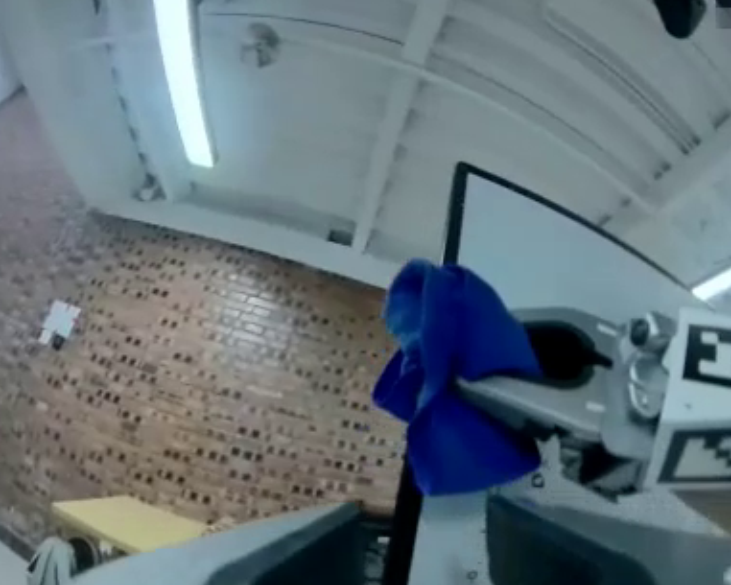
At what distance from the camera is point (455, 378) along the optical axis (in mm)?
149

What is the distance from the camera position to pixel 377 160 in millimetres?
1572

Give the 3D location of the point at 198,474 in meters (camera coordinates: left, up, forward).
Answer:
(0.930, -0.906, 1.268)

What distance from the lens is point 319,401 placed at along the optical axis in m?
1.578

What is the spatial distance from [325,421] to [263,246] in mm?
1260

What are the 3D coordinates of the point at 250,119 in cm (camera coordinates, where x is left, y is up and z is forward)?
(70.1, 105.8, 169.8)

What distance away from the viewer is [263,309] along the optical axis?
1828 millimetres

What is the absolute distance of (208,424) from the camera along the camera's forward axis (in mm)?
1418

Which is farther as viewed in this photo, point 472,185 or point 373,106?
point 373,106

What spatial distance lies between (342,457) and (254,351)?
0.802 m

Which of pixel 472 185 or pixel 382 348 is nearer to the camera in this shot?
pixel 472 185

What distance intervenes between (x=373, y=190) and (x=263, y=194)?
3.018 ft

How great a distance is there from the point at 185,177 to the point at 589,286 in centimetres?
264.9

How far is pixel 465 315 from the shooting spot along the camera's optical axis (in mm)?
151

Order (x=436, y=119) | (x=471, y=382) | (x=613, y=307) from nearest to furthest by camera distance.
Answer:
(x=471, y=382), (x=613, y=307), (x=436, y=119)

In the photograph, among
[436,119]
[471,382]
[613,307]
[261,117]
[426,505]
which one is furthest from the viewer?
[261,117]

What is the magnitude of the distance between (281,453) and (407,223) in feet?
5.548

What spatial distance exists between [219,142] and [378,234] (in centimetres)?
127.6

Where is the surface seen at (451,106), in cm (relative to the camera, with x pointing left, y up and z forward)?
(-39.3, 95.0, 136.0)

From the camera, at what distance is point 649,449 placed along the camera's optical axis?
89 mm

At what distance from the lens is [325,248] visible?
7.047 ft

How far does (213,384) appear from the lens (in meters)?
1.540

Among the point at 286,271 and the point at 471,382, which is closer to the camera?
the point at 471,382
